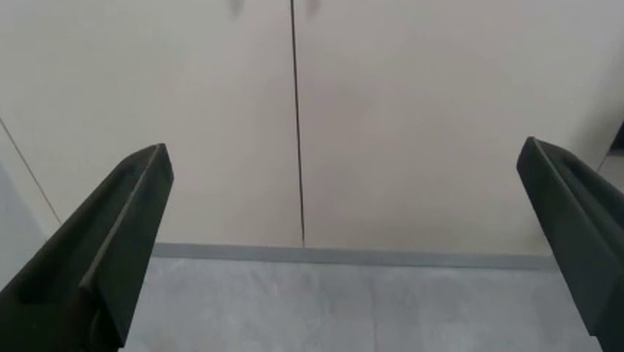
the depth at the cupboard doors located at (x=430, y=71) (cm)? Roughly is fine. Say it as you would aloud.
Answer:
Fifty-three centimetres
Is it the case that pixel (x=510, y=25) lies farther from the camera than pixel (x=537, y=300)? Answer yes or no.
Answer:
No
depth from camera for pixel (x=617, y=13)
In cm, please. Roughly is fine. Say it as you would aloud.
Answer:
Forty-seven centimetres
At what distance from the camera does pixel (x=90, y=16) appear (cm)? Roughly is fine. Say it as you would aloud.
Answer:
Forty-nine centimetres
Is pixel (x=336, y=338) out past 40 centimetres from the camera? Answer yes or no.
Answer:
Yes
Depth reading at pixel (x=296, y=257) (cm)? Roughly is fine. Say it as you would aloud.
Answer:
Eighty-three centimetres
Would you say pixel (x=281, y=18) lies more than 100 centimetres from where the camera is? Answer yes or no.
Answer:
No
